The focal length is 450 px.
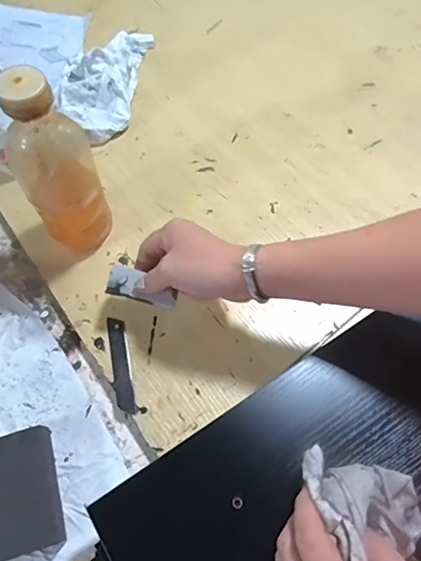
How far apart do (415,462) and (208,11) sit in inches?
26.03

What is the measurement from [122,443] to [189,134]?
1.246ft

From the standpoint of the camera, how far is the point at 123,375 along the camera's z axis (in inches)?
17.46

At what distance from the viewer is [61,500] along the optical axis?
404 millimetres

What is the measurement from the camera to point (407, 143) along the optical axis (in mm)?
565

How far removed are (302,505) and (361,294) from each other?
0.15m

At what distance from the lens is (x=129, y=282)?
17.04 inches

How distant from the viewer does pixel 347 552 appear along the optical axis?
283 mm

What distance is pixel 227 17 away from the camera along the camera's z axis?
0.67 meters

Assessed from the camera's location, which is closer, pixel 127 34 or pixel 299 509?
pixel 299 509

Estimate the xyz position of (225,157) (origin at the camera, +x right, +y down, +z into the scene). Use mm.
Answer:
(18, -154, 564)

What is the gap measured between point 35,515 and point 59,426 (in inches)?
3.05

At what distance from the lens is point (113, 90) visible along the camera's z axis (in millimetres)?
577

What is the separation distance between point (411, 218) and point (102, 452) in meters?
0.34

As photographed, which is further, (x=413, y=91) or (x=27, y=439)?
(x=413, y=91)

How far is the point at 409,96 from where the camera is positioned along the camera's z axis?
1.927 ft

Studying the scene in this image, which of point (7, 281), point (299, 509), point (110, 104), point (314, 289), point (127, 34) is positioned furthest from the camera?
point (127, 34)

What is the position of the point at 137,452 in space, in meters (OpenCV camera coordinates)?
(-0.069, 0.163, 0.427)

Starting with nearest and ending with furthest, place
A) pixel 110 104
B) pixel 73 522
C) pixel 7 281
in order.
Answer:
1. pixel 73 522
2. pixel 7 281
3. pixel 110 104

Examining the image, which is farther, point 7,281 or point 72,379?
point 7,281

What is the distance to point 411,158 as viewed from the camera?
55.8 centimetres

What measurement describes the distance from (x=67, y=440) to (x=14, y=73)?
32.2cm

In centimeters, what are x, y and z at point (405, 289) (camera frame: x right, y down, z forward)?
(13.8, 0.6, 32.0)
